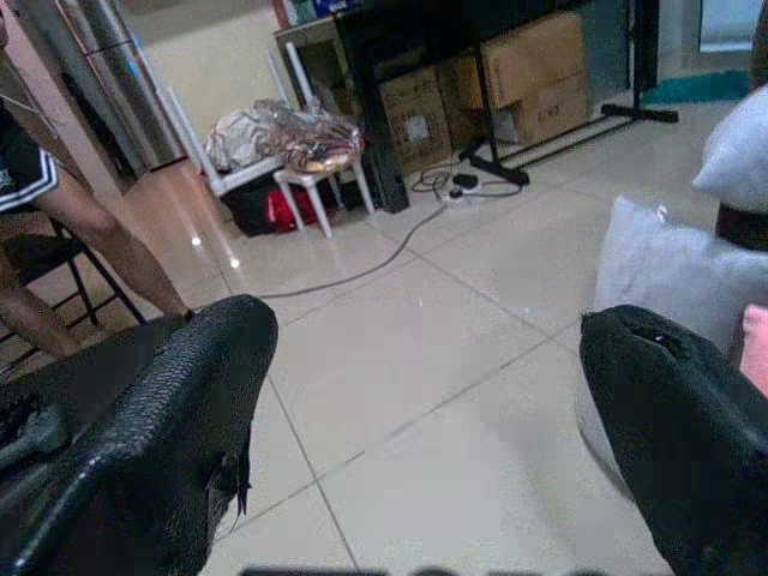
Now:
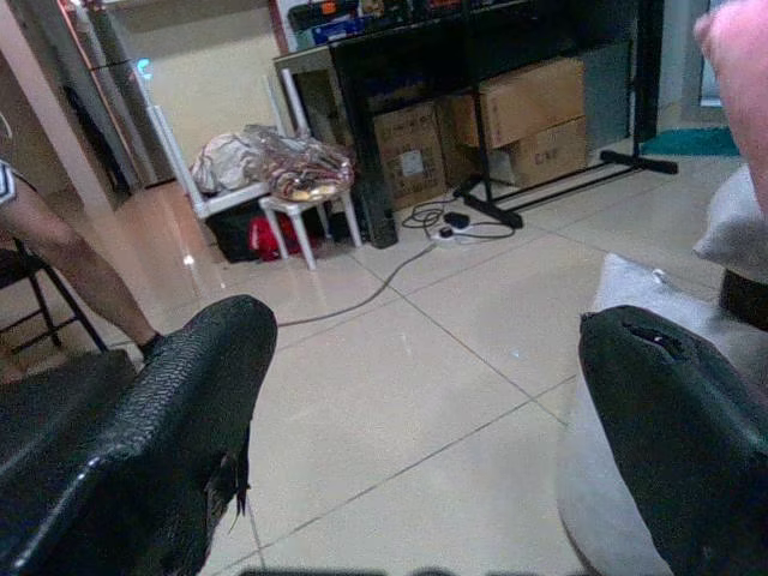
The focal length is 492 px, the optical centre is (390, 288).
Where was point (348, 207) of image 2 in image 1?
[359, 175]
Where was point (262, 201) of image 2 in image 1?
[276, 174]
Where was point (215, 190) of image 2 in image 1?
[229, 167]
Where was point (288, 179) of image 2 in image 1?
[301, 151]
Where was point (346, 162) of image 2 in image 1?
[355, 131]
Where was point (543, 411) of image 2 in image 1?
[560, 347]
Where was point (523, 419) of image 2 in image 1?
[543, 357]
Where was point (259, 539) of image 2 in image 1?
[314, 474]
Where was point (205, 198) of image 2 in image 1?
[221, 175]
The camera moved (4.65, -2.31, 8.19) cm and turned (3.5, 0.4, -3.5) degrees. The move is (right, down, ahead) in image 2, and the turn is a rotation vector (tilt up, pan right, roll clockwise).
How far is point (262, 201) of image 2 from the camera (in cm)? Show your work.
In image 1: (276, 174)
Lens distortion: small
With the camera's turn undone = (276, 174) rotated by (-3.5, -0.4, 3.5) degrees = (280, 198)
Shift in x = 280 - 262 = 18 px
Pixels from centre = 280 - 390 = -110 px
Depth = (focal length * move right - pixels from centre * move ahead) / shift = (492 * 4.65 - (-110) * 8.19) / 18 = (2287.8 - (-900.9)) / 18 = 3188.7 / 18 = 177.1 cm
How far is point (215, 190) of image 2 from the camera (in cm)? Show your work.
In image 1: (229, 167)
Lens distortion: small
With the camera's turn undone = (229, 167) rotated by (-3.5, -0.4, 3.5) degrees = (234, 189)
Shift in x = 234 - 215 = 19 px
Pixels from centre = 234 - 390 = -156 px
Depth = (focal length * move right - pixels from centre * move ahead) / shift = (492 * 4.65 - (-156) * 8.19) / 19 = (2287.8 - (-1277.64)) / 19 = 3565.44 / 19 = 187.7 cm
